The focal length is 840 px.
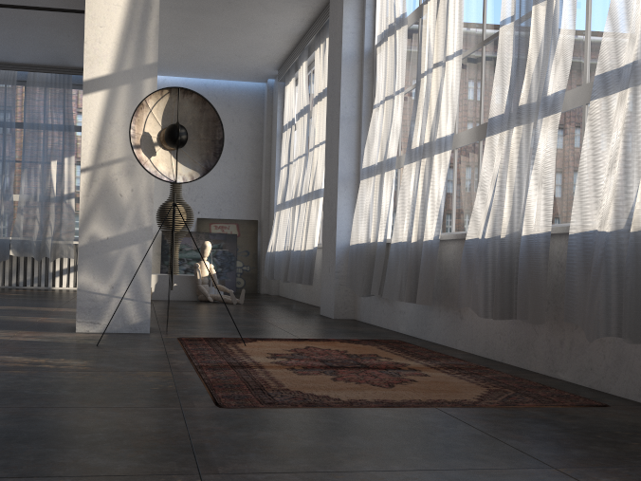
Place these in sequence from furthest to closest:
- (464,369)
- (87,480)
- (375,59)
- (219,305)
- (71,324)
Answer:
(219,305) → (375,59) → (71,324) → (464,369) → (87,480)

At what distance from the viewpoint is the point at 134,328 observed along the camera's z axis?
677 cm

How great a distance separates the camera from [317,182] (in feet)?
36.7

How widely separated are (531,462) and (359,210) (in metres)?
6.08

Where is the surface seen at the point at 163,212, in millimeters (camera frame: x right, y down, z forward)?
(-2336, -422, 12448)

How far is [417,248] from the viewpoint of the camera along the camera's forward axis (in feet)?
21.9

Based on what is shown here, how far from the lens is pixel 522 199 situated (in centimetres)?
502

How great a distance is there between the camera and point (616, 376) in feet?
13.8

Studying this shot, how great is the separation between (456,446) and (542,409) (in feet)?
3.20

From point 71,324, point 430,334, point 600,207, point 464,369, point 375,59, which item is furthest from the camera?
point 375,59

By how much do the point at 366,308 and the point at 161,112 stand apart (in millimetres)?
3390

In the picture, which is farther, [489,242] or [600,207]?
[489,242]

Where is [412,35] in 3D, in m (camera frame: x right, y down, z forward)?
(0.86, -1.94, 8.05)

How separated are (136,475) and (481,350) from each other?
3880 millimetres

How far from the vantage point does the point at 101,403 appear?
349cm

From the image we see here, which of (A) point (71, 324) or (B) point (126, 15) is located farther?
(A) point (71, 324)

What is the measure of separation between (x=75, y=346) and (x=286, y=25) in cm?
750

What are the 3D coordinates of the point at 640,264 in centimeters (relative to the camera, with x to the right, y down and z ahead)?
(138, 10, 367)

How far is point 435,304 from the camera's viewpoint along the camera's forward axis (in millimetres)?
6789

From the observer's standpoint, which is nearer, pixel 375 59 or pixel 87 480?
pixel 87 480

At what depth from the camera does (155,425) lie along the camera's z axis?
3.07m

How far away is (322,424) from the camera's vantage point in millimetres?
3198

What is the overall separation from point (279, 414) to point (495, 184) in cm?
259
